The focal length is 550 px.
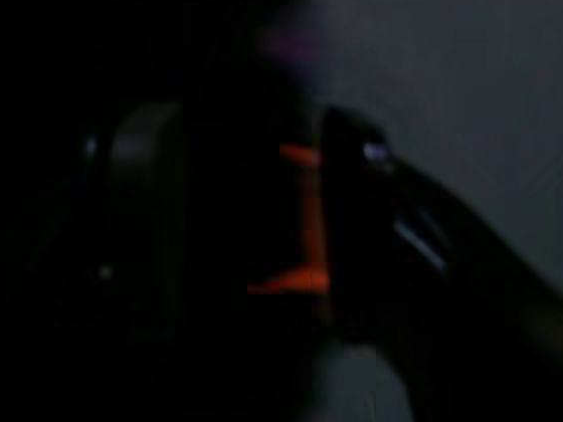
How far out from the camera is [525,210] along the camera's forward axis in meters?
0.29

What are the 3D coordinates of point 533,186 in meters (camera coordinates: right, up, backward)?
(0.132, 0.014, -0.299)

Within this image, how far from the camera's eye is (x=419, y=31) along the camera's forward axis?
0.921 feet

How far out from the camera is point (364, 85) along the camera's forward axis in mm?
266

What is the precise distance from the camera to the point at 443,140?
0.919 feet

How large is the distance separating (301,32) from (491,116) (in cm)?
11.4

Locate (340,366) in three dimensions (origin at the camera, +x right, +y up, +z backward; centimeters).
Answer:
(2.3, -6.3, -23.3)

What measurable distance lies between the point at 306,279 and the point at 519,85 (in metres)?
0.17

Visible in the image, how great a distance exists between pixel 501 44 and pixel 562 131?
0.192 feet

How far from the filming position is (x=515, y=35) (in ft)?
0.99

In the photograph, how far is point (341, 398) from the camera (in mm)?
240

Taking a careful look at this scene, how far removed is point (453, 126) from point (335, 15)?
0.08 metres

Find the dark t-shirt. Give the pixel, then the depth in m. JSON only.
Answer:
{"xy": [6, 33], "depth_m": 0.181}

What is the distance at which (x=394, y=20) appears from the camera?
0.28 m

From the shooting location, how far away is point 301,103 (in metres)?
0.22
